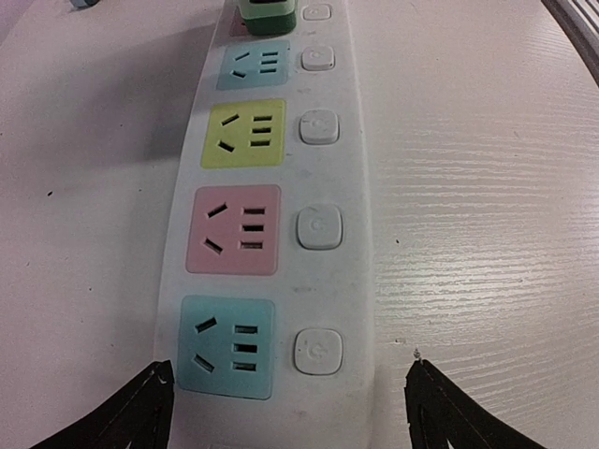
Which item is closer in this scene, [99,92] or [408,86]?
[408,86]

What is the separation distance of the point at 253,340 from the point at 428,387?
0.187ft

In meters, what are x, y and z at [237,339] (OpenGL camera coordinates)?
(-0.018, -0.040, -0.100)

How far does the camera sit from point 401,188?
0.14m

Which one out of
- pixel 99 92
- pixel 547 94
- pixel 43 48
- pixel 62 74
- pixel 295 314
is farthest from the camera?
pixel 43 48

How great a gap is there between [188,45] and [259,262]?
0.18m

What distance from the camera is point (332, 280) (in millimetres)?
103

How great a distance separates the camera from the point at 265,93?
0.13 meters

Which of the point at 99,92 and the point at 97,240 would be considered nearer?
the point at 97,240

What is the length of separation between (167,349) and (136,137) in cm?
13.0

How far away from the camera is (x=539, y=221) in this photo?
0.13 m

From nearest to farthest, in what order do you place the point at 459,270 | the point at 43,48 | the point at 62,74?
the point at 459,270, the point at 62,74, the point at 43,48

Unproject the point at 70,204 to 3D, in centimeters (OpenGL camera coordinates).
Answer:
(-13.6, 0.9, -16.5)

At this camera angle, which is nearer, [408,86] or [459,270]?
[459,270]

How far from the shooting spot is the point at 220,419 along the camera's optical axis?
0.297 ft

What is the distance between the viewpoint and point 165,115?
176 millimetres

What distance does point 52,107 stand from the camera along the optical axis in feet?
0.67

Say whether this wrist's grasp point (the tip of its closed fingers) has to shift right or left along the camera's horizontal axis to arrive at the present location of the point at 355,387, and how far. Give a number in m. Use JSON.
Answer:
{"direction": "right", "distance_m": 0.021}

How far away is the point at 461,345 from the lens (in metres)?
0.12

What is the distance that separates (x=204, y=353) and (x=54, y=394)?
119 millimetres

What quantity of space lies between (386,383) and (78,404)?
0.15m

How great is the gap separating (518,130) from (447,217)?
3.04 inches

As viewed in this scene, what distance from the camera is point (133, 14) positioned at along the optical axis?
0.23 metres

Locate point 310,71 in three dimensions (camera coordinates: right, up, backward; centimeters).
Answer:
(0.9, 6.7, -13.5)

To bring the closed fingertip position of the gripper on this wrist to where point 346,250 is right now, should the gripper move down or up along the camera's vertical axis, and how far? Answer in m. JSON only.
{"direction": "up", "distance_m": 0.042}

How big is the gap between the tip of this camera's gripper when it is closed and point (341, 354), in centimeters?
1.9

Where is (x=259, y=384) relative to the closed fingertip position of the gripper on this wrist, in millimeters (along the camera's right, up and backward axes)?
(-10, -1, -1)
